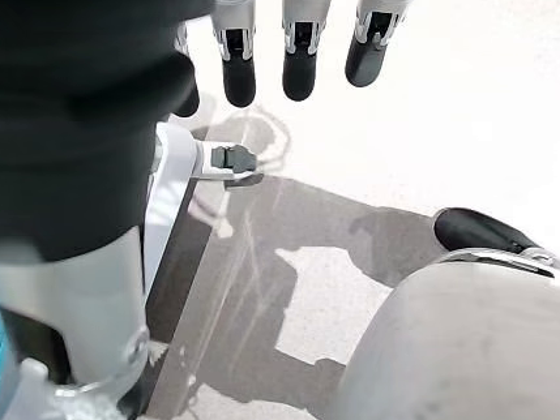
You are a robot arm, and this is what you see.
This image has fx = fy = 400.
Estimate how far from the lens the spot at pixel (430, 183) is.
66.9 cm

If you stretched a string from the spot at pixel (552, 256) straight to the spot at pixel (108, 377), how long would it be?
66.6 cm

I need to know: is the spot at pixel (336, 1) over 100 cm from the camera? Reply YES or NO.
NO

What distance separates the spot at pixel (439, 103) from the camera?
66.1 cm

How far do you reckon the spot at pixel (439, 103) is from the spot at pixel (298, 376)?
54.6 cm

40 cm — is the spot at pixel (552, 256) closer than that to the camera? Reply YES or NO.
NO

